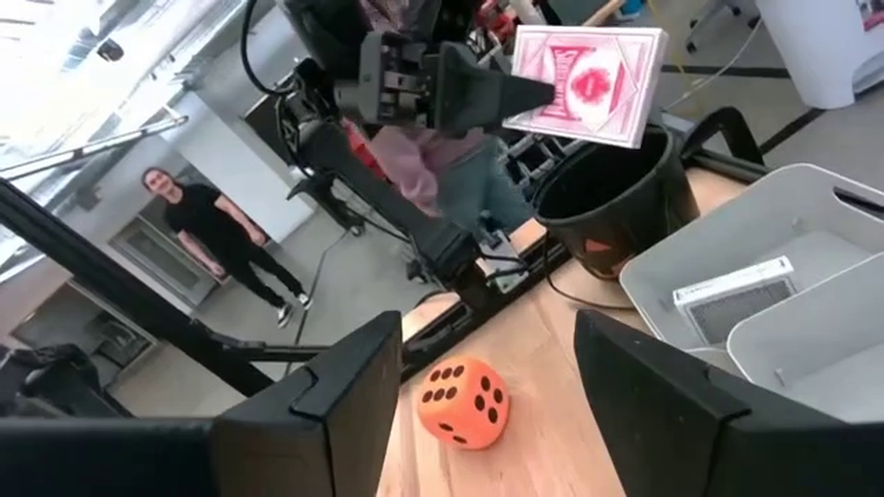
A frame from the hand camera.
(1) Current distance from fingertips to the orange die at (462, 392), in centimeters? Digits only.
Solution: 40.1
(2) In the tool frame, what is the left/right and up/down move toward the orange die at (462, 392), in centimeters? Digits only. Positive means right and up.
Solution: 0.8, -26.0
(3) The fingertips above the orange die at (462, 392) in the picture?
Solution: yes
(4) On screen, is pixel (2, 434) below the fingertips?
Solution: yes
